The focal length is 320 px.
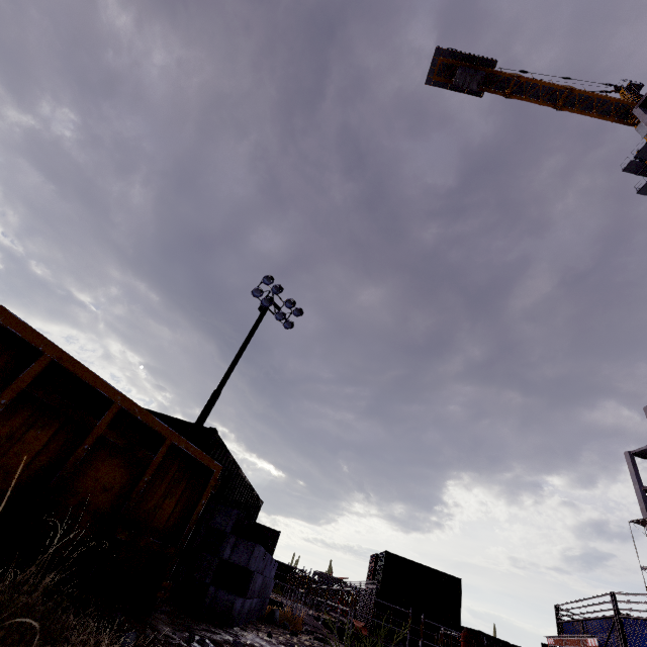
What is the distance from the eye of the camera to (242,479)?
859 centimetres

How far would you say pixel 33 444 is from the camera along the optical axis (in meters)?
2.77

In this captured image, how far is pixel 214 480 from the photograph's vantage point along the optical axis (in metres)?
4.38

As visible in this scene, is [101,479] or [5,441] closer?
[5,441]

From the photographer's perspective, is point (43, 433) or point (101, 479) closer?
point (43, 433)

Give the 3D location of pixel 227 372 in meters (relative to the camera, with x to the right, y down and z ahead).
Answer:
(-4.09, 2.10, 13.84)

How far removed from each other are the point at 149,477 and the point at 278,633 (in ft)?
15.7

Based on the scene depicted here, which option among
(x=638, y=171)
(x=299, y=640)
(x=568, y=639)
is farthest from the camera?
(x=638, y=171)

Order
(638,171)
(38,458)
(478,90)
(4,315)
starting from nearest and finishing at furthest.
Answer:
(4,315) → (38,458) → (638,171) → (478,90)

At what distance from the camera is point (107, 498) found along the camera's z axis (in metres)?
3.26

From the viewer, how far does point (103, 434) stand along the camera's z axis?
126 inches

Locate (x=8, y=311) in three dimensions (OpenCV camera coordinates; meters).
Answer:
(-2.54, -0.09, 2.61)

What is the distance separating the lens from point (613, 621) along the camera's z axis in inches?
273

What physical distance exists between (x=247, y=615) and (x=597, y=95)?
1957 inches

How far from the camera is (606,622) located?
287 inches

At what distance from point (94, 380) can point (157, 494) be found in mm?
1565

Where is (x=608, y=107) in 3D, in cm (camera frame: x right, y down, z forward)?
(3010, -2283, 3422)

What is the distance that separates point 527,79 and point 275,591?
5848 centimetres

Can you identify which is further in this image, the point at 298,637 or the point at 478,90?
the point at 478,90

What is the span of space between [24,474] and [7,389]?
74 centimetres

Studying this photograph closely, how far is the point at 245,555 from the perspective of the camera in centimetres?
578

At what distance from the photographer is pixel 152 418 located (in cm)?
364

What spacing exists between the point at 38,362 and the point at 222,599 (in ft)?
16.4
